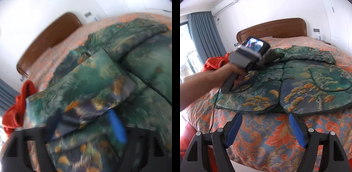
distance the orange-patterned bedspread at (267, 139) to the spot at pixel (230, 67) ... 21.7cm
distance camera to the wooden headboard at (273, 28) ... 156.3cm
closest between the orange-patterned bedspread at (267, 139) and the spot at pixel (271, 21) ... The orange-patterned bedspread at (267, 139)
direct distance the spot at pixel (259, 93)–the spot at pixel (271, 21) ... 202.5cm
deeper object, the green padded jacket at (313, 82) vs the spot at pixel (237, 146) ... The green padded jacket at (313, 82)
